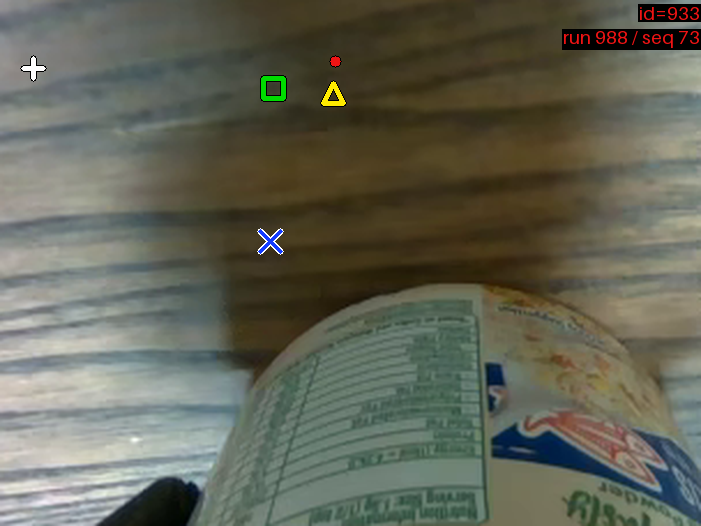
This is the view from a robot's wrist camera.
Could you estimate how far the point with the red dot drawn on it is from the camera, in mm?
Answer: 96 mm.
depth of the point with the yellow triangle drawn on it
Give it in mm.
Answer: 98 mm.
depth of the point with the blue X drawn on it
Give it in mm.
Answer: 107 mm.
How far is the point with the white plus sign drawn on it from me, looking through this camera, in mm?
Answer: 102 mm.
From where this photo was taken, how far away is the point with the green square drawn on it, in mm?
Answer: 99 mm.
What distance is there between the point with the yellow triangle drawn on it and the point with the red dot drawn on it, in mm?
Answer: 4 mm.
